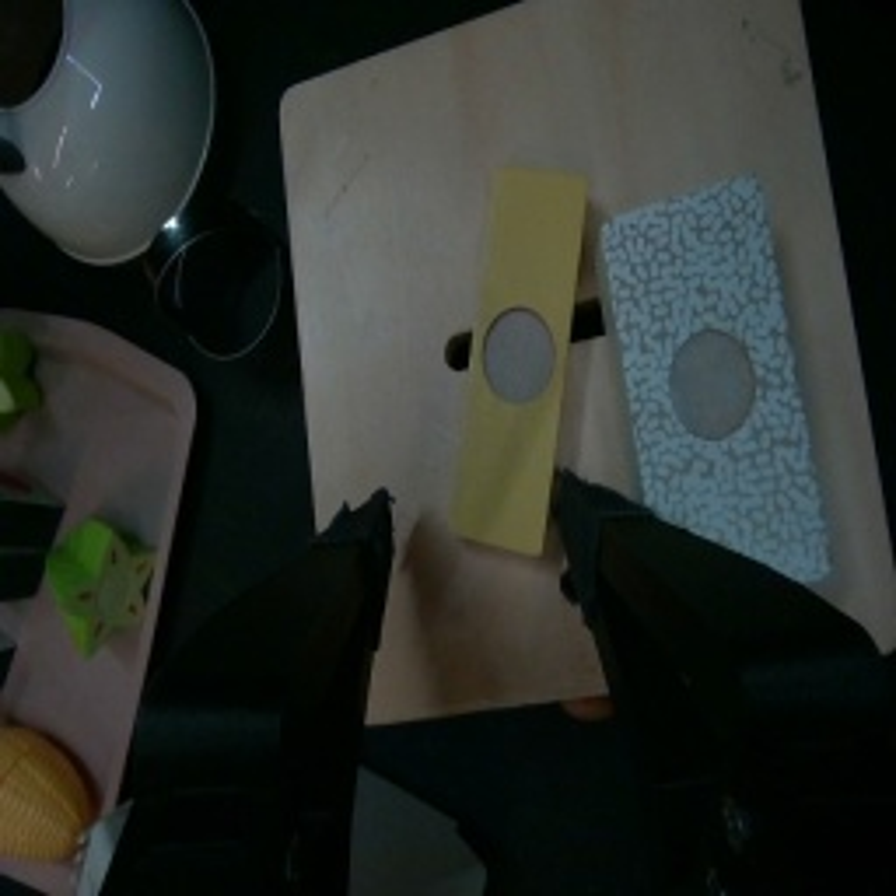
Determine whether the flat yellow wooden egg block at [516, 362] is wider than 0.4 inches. Yes.
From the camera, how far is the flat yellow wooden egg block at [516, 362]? Roughly 145 millimeters.
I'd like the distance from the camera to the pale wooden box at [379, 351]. Roughly 162 millimeters.
